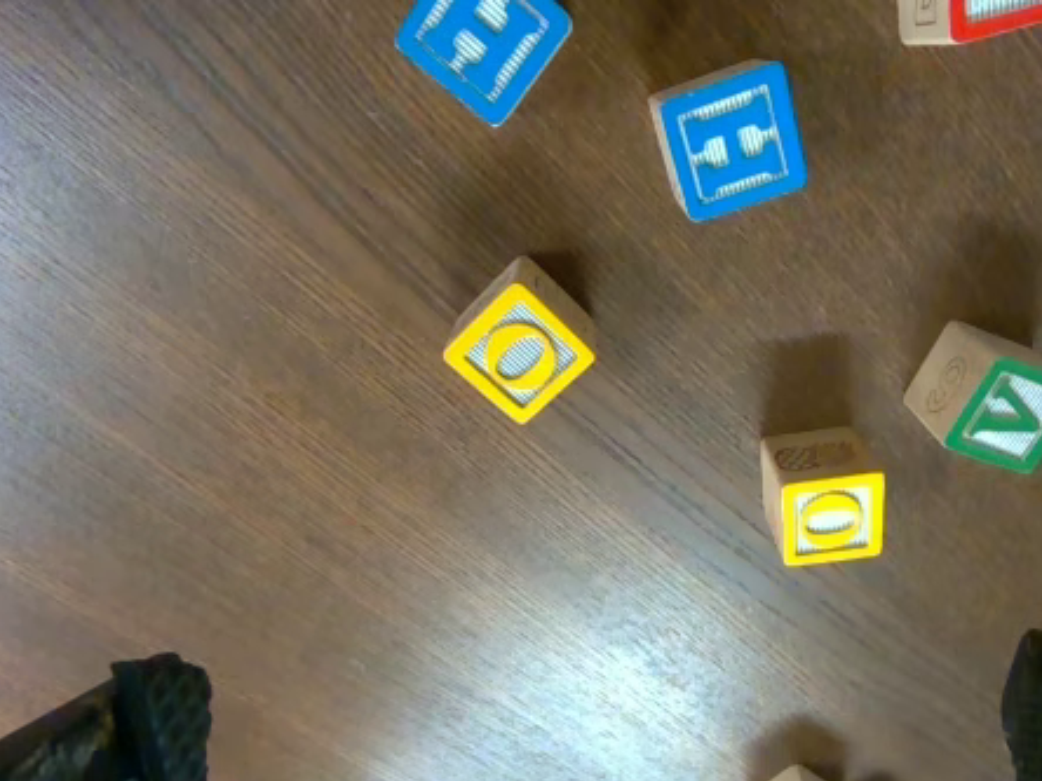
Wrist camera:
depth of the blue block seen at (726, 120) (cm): 18.0
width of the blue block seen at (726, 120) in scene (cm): 3.1
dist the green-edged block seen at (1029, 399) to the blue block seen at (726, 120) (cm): 11.5
